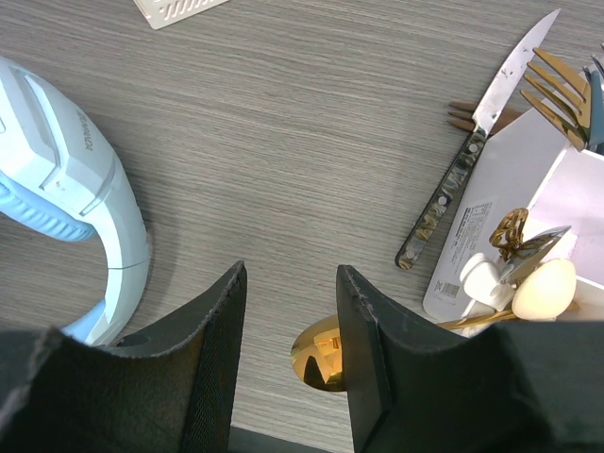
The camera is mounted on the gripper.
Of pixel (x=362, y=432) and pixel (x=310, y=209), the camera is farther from pixel (x=310, y=209).
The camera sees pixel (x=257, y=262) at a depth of 27 centimetres.
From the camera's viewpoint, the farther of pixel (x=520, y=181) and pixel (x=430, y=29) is pixel (x=430, y=29).
